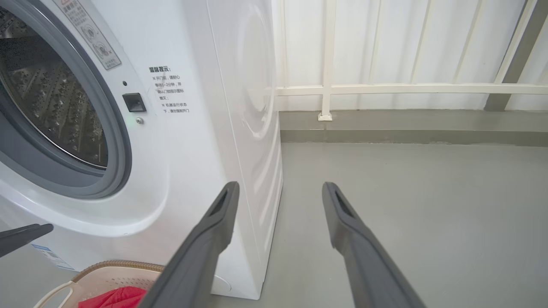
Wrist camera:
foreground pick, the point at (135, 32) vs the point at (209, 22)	the point at (135, 32)
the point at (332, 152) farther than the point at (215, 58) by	818 mm
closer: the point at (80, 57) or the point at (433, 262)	the point at (80, 57)
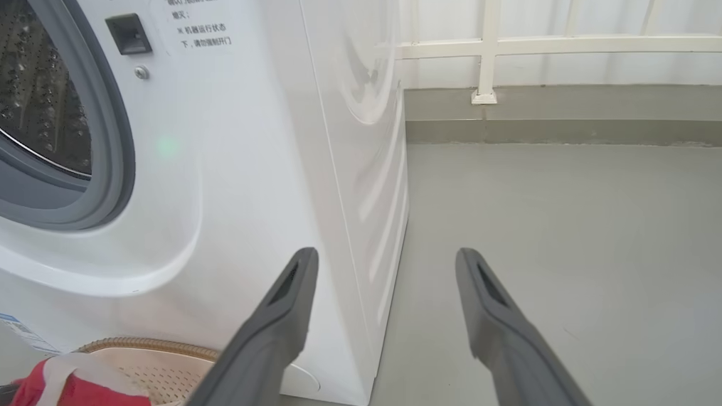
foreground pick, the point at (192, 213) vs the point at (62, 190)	the point at (192, 213)
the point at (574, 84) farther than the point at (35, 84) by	575 mm
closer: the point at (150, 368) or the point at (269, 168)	the point at (269, 168)
